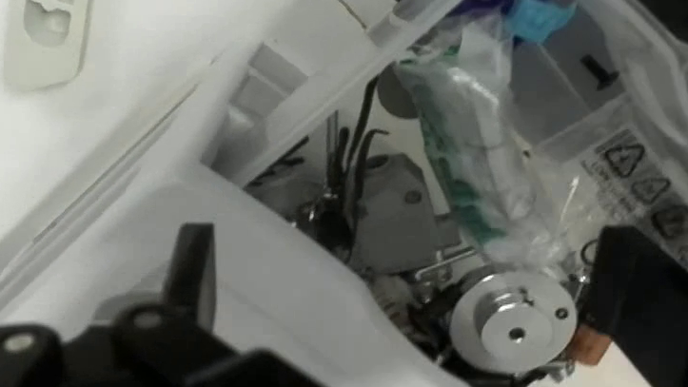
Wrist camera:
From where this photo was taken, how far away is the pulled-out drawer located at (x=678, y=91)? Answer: about 18.5 cm
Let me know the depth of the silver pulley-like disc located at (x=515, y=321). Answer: about 24.5 cm
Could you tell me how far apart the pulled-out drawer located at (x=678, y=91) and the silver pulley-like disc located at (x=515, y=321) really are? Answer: about 9.5 cm
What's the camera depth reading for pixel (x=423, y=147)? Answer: about 23.0 cm
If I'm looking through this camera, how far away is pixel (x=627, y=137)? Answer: about 22.7 cm
